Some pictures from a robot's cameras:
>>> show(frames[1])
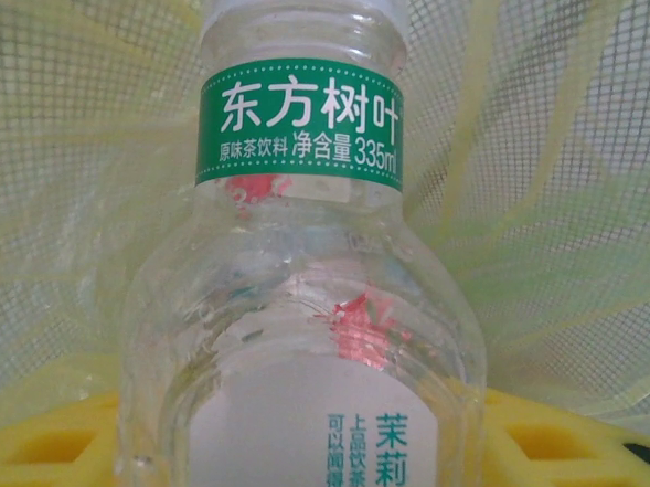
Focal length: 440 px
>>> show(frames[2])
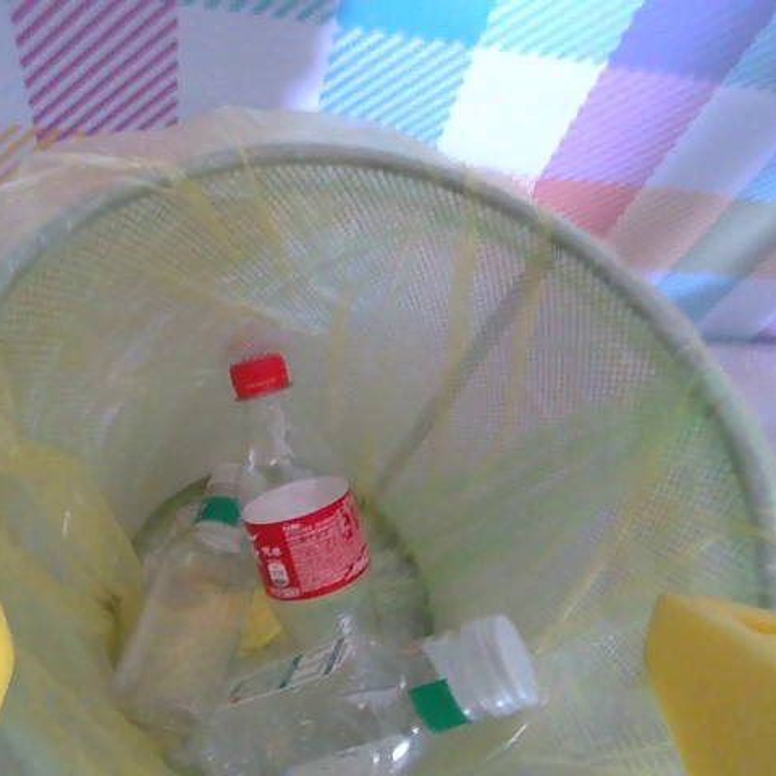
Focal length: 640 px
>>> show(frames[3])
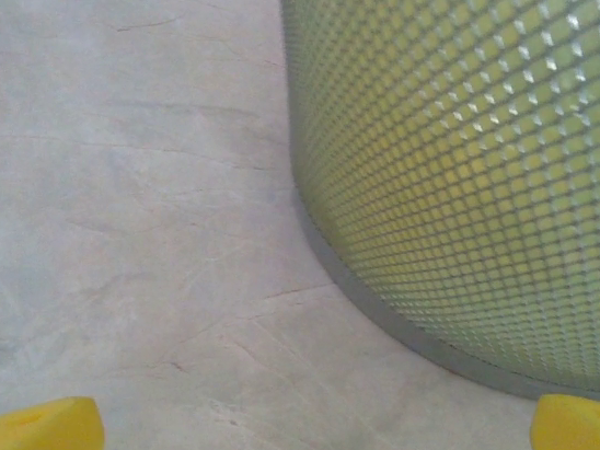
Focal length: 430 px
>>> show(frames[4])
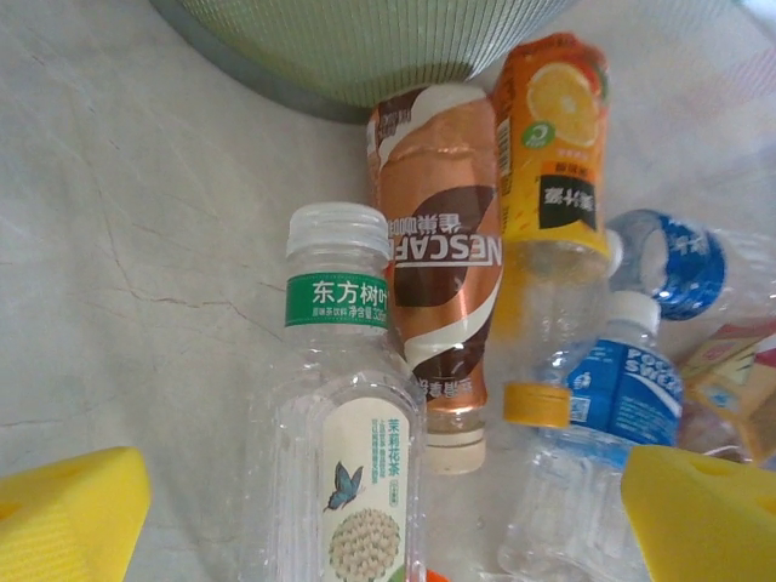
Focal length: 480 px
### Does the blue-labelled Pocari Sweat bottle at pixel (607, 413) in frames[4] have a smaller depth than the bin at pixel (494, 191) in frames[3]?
no

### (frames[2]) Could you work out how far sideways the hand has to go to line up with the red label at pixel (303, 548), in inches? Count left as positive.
+0.4

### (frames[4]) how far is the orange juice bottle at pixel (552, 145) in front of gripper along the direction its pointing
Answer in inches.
6.9

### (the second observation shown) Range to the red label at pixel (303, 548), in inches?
12.8

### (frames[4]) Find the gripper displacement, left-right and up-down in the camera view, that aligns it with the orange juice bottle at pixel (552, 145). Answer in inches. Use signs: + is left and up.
[-3.3, +1.4]

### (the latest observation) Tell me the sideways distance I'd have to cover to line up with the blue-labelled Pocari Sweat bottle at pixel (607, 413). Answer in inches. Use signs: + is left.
-4.1

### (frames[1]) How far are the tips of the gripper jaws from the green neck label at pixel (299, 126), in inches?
2.3

